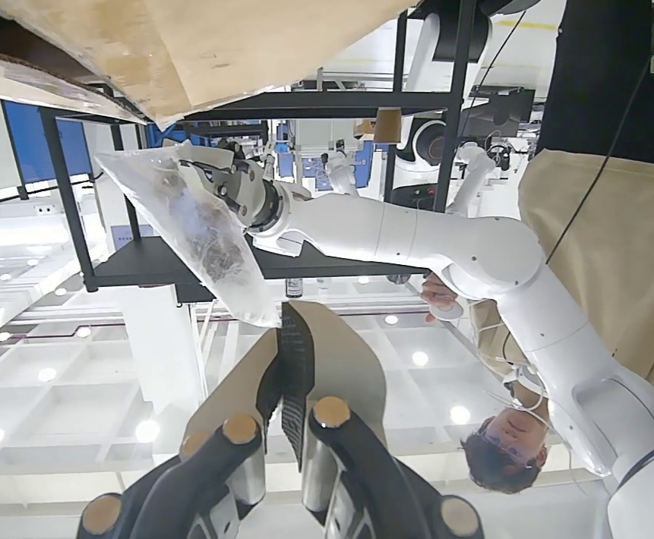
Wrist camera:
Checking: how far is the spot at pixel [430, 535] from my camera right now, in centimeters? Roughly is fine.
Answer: 6 centimeters
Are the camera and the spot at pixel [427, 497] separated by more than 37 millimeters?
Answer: Yes
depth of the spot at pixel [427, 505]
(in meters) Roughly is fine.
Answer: 0.07 meters
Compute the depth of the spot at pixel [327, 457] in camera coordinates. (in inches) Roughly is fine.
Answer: 3 inches
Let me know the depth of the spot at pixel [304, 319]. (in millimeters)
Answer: 104 millimeters
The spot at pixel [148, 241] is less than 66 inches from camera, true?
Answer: Yes
